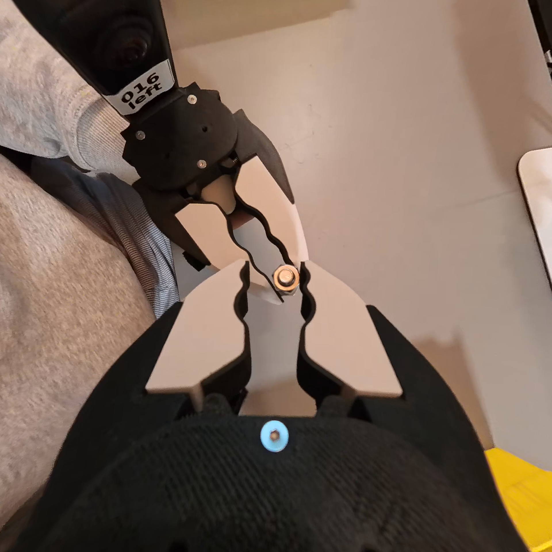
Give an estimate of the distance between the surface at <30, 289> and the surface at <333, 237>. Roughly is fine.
Approx. 0.31 m
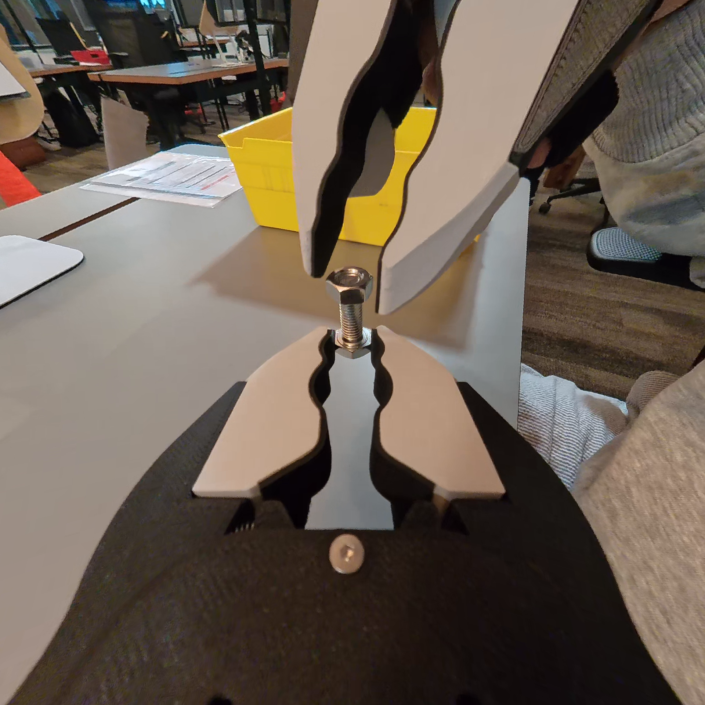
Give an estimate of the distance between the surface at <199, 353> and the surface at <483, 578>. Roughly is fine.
Approx. 0.25 m
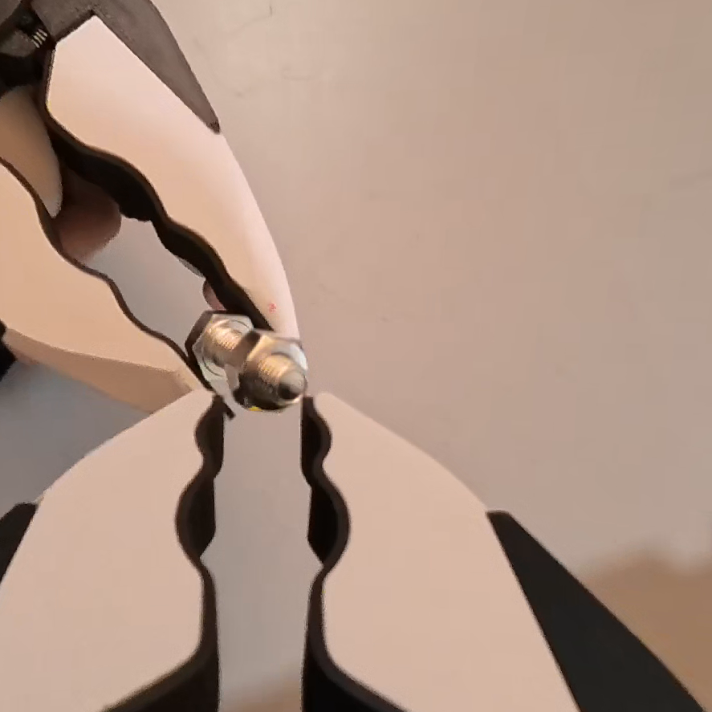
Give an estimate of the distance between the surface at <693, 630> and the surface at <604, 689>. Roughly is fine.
Approx. 0.27 m
